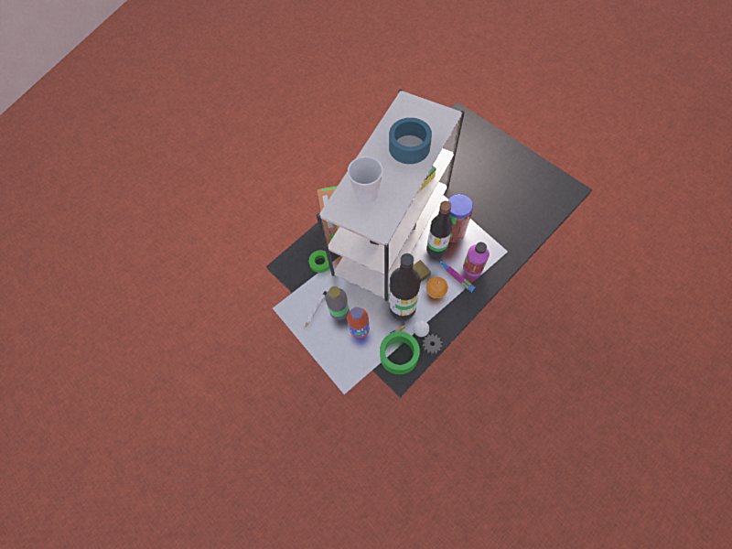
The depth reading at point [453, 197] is 1.2 m.
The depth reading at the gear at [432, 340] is 1.2 m.
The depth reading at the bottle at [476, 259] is 1.2 m.
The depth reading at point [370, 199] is 1.0 m.
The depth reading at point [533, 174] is 1.4 m.
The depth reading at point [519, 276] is 2.3 m.
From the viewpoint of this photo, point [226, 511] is 1.9 m away.
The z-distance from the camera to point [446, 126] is 1.1 m.
